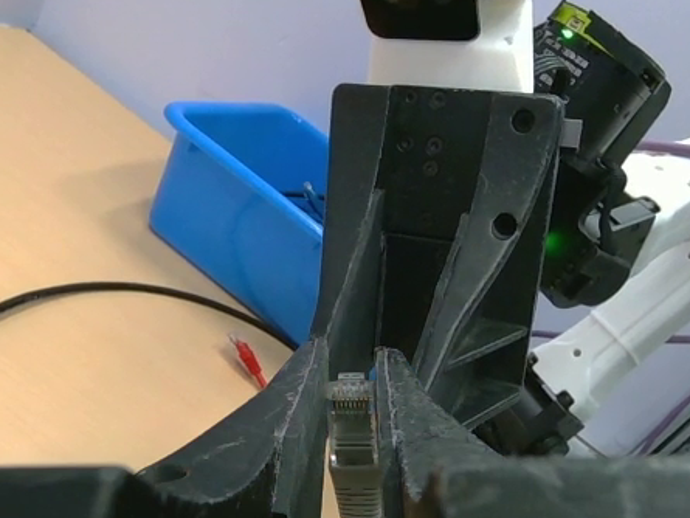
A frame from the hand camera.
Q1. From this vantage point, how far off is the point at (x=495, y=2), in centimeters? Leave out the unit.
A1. 20.1

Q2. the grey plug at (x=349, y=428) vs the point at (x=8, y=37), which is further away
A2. point at (x=8, y=37)

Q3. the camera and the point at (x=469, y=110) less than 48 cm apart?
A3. yes

